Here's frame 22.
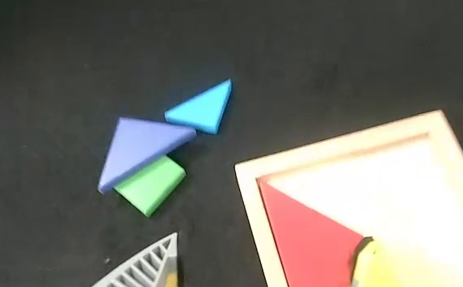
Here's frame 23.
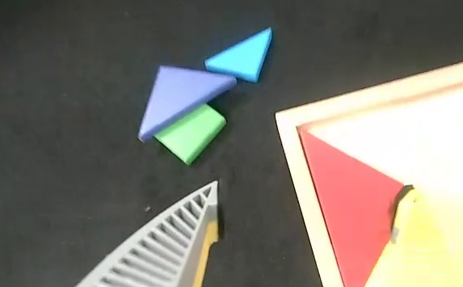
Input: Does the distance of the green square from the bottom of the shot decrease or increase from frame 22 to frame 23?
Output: increase
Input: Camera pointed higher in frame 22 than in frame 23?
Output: yes
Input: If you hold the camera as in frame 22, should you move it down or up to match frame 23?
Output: down
